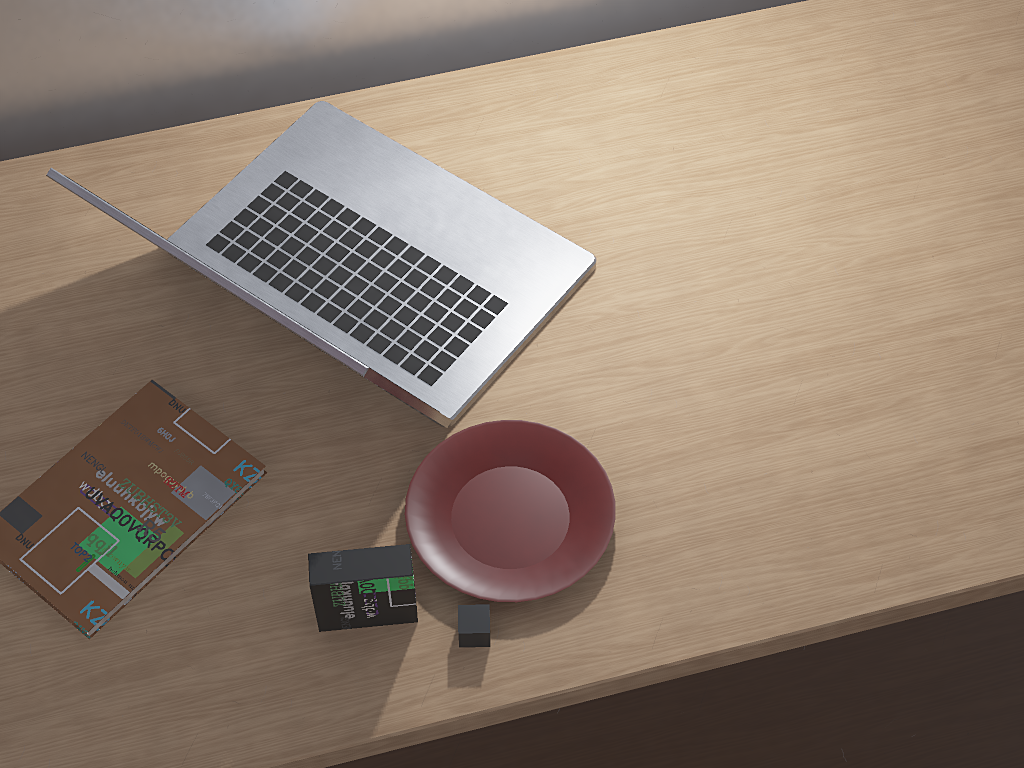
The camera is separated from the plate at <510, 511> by 1.5 meters.
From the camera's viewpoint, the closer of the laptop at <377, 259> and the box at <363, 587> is the box.
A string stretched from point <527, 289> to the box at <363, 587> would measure 0.4 meters.
